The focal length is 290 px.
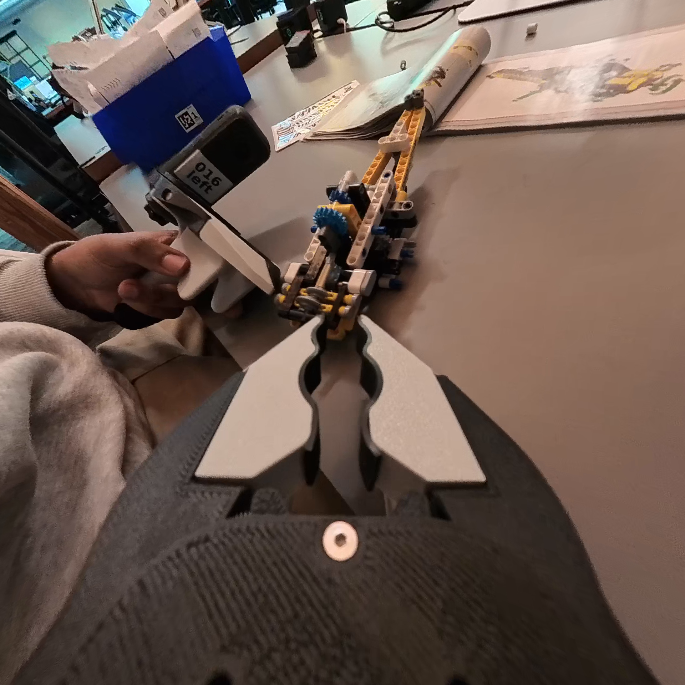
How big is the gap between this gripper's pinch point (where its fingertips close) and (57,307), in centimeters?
25.0

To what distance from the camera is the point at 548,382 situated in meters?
0.135

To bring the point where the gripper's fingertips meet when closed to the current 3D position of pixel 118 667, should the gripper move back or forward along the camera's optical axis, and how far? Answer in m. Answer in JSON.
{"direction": "back", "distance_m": 0.115}

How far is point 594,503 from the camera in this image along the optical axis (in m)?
0.108

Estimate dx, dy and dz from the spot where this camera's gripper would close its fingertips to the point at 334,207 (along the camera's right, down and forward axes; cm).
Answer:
(-0.4, -6.4, 1.5)

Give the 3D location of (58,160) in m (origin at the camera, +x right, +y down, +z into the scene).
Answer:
(-1.397, -0.895, 1.415)

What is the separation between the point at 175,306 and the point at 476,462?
10.17 inches

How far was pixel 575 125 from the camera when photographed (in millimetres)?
217

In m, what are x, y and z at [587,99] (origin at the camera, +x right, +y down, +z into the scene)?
(0.191, -0.189, 0.224)

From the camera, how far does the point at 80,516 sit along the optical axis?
0.513ft

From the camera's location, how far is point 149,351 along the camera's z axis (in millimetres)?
303

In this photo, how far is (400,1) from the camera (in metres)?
0.500

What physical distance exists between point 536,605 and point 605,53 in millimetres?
403

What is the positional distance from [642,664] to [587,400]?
10.8cm

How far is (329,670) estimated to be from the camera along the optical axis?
0.123 feet

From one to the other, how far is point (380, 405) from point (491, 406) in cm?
8.3

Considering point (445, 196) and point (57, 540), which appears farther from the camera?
point (445, 196)

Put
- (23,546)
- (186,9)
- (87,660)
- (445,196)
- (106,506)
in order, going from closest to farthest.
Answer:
(87,660)
(23,546)
(106,506)
(445,196)
(186,9)

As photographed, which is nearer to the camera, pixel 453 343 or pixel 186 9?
pixel 453 343

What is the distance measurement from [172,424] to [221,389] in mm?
186

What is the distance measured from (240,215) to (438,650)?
0.375m

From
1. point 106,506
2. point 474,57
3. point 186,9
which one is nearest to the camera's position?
point 106,506

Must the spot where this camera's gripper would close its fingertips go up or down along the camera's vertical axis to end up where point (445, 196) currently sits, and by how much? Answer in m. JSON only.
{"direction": "up", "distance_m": 0.102}

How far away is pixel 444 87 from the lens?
271mm

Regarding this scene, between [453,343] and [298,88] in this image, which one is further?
[298,88]

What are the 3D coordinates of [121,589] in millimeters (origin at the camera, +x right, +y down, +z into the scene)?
(-36, 41, 47)

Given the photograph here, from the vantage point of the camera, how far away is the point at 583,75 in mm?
241
